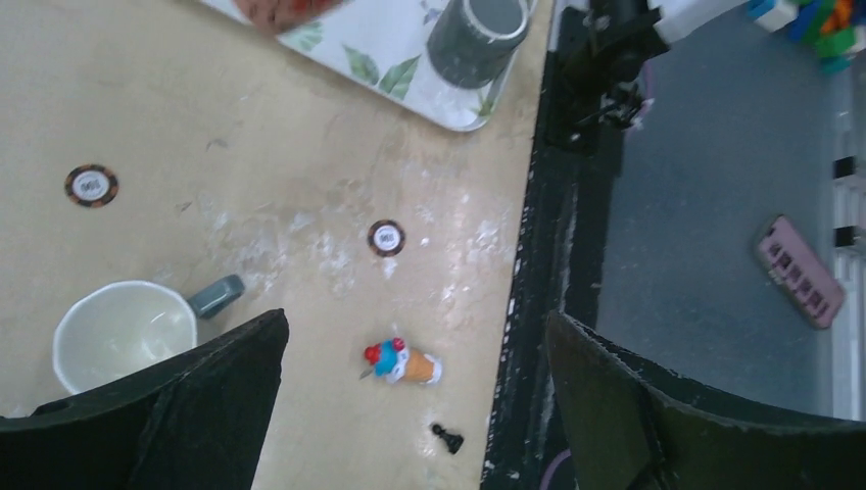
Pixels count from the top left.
The left/right displacement of the handle located at 208,301 relative to the tool tip is 16 centimeters to the left.
The ice-cream toy located at 398,361 is located 28 centimeters from the end effector's fingertips.
To center on the black chess pawn located at 452,439, the arm must translate right.
Ignoring sideways offset, the handle located at 208,301 is ahead of the fingertips along the gripper's pointing direction by 10 centimeters.
